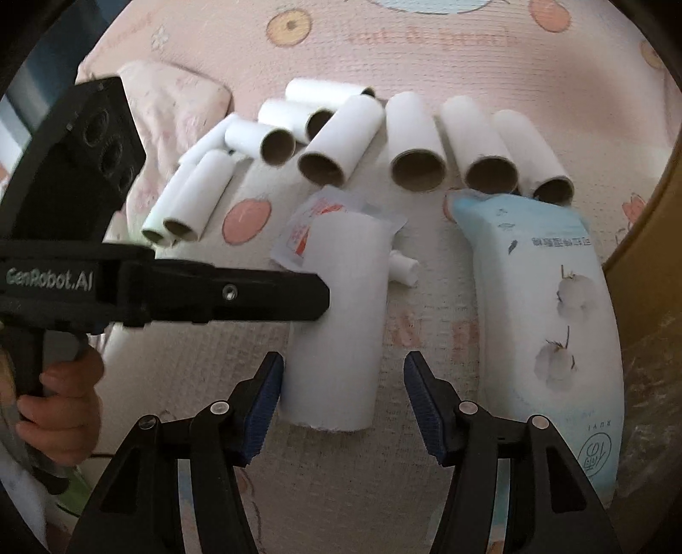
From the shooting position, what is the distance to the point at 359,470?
0.346 ft

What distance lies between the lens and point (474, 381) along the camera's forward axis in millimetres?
108

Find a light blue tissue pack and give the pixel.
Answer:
(550, 324)

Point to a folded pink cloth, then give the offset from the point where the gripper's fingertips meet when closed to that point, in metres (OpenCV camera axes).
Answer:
[171,111], offset (-0.248, -0.289, 0.126)

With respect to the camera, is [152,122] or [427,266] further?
[152,122]

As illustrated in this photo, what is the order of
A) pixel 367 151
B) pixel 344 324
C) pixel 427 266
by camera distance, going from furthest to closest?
pixel 367 151 > pixel 427 266 > pixel 344 324

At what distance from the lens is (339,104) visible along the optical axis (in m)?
0.212

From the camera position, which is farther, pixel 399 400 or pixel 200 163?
pixel 200 163

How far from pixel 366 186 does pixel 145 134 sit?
32.4cm

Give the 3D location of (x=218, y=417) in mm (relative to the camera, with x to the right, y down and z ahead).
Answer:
(-36, 39, 64)

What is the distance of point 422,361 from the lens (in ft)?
0.322

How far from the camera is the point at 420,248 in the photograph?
0.474 feet

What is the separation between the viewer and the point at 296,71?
0.849 ft

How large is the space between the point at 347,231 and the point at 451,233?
0.232 ft

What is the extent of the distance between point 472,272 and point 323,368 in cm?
9.3

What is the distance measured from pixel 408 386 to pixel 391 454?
0.040m

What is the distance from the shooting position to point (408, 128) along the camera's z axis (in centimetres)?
15.4

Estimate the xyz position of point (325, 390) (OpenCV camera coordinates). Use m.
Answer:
(-0.006, 0.040, 0.095)

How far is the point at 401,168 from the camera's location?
0.164 m
